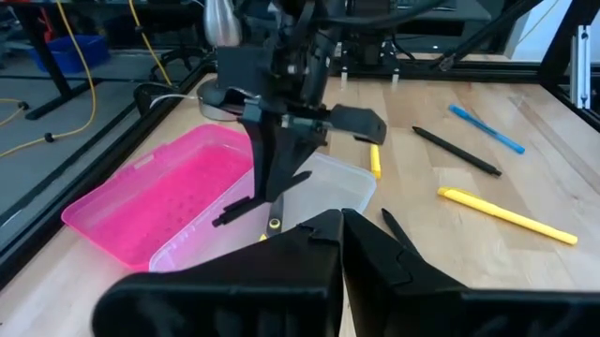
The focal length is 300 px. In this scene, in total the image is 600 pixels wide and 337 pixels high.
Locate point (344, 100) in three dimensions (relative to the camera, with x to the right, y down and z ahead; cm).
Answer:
(8.0, -13.5, 57.5)

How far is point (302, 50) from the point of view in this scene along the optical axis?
9.07 inches

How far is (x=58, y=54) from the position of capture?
2742 mm

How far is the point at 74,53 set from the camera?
281.6cm

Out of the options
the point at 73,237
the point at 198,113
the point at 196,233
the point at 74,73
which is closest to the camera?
the point at 196,233

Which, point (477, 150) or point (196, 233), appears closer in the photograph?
point (196, 233)

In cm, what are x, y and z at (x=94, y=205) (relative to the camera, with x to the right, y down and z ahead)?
(-22.9, 3.7, 33.1)

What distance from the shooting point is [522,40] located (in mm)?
2960

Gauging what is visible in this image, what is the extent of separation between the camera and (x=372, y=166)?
404mm

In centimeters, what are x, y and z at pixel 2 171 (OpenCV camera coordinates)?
(-184.4, 0.1, 184.7)

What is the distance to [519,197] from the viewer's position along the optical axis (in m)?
0.37

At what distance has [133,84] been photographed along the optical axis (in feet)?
9.52

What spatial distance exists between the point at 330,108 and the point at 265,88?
0.34 m

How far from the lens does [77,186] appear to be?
1.175 ft

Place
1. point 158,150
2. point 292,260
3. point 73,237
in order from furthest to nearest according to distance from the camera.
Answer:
point 158,150 > point 73,237 > point 292,260

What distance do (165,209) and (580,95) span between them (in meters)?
0.71

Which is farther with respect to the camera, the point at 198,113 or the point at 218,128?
the point at 198,113

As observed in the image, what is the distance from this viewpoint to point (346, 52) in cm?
66.9

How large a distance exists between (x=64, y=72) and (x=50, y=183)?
1.67 meters

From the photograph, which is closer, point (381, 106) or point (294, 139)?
point (294, 139)

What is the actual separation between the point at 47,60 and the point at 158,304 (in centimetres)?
336.0

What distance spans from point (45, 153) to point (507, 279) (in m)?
2.59

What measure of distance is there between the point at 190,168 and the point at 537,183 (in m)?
0.46
